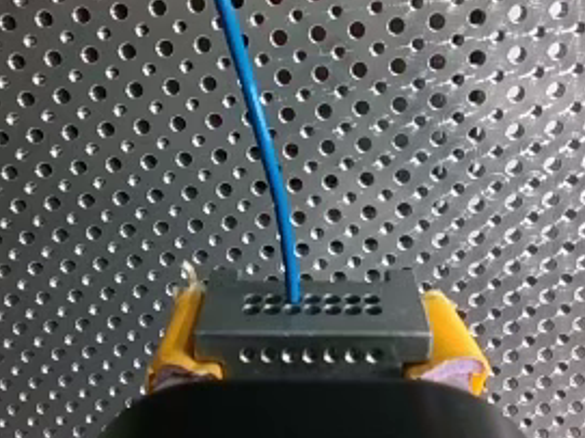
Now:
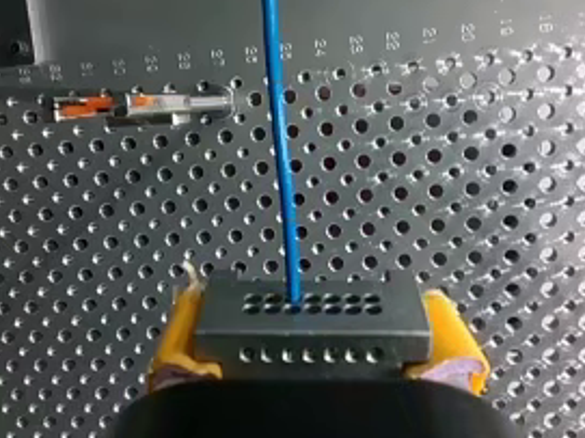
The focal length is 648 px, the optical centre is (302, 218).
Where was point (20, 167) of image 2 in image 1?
out of view
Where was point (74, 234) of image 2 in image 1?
out of view
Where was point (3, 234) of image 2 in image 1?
out of view
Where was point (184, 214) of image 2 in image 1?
[102, 23]
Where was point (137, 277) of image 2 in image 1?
[53, 102]
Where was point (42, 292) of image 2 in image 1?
out of view
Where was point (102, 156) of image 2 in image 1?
out of view
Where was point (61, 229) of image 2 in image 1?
out of view
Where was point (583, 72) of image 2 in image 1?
out of view
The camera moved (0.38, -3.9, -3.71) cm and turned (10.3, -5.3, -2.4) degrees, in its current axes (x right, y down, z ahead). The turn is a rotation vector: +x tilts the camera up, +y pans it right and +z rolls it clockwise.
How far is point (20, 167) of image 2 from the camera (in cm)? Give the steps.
Match in image 1: out of view, so can't triangulate
Depth by eye ~ 40.6 cm
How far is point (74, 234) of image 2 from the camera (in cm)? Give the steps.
Match in image 1: out of view, so can't triangulate
Depth by eye ~ 40.8 cm
